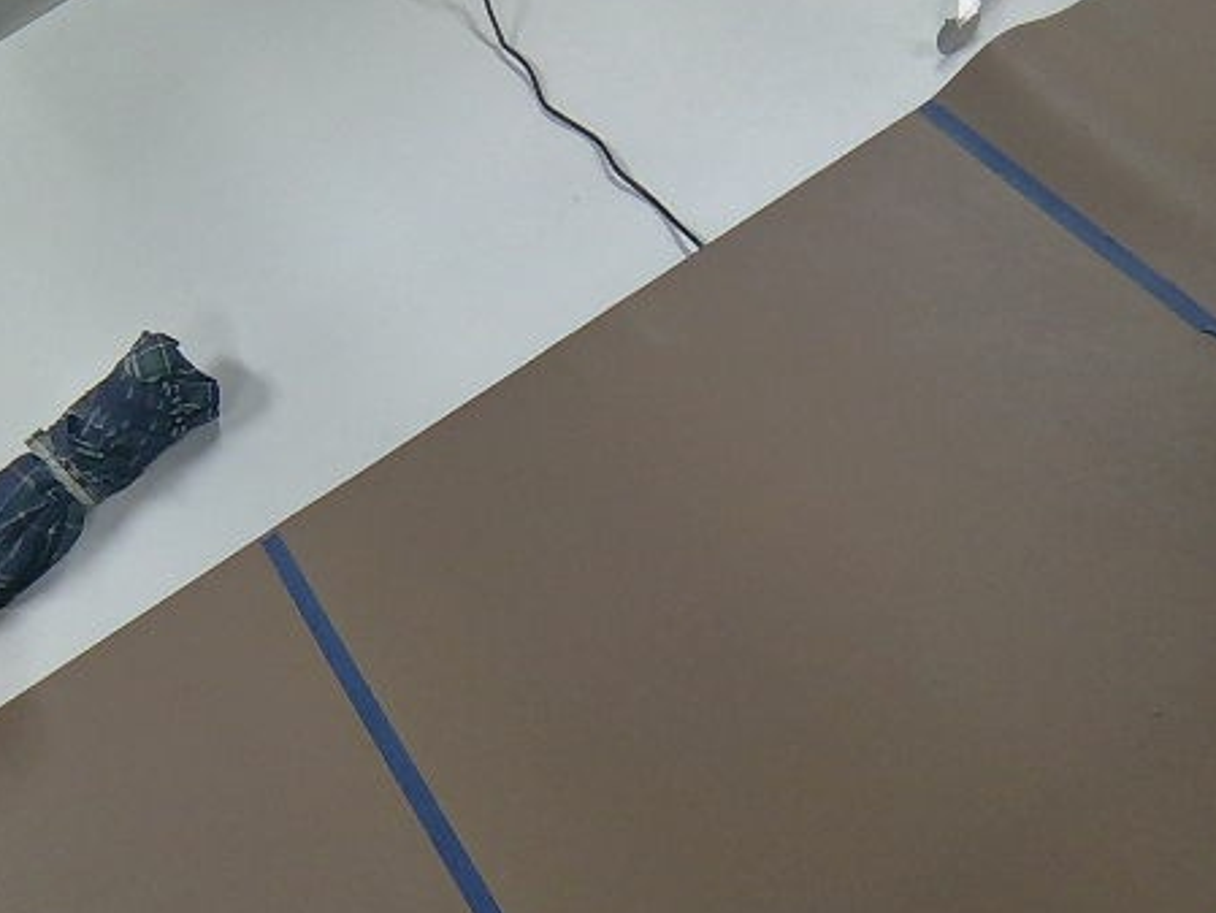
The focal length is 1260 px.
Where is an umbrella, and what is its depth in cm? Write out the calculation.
Position in the image: (23, 521)
Edge pixels: (4, 469), (72, 542)
Size in the image = √((72 − 4)² + (542 − 469)²) = 100 px
Physical size ≈ 5.8 cm
Distance = focal length × physical size ÷ size in the image = 1260 × 5.8 ÷ 100 = 73.1 cm
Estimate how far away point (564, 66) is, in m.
0.879
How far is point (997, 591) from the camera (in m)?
0.524
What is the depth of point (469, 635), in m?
0.568
